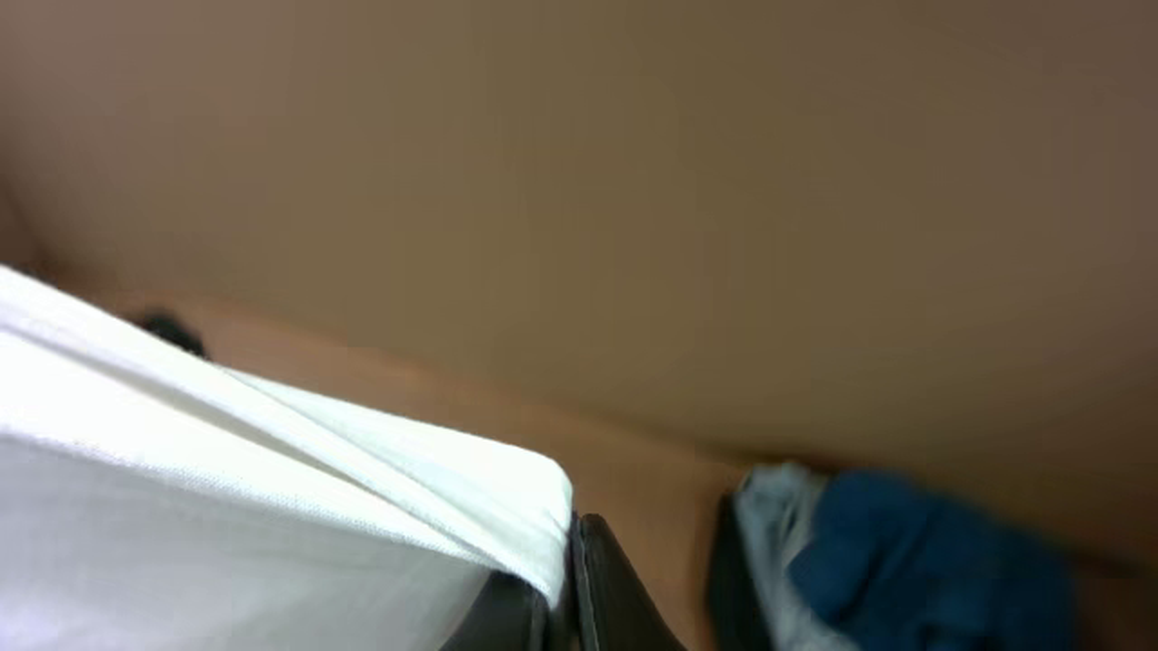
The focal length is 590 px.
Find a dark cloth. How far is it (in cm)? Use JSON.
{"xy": [927, 579], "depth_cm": 48.1}
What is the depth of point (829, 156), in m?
0.434
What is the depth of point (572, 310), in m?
0.630
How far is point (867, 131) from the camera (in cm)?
41.4
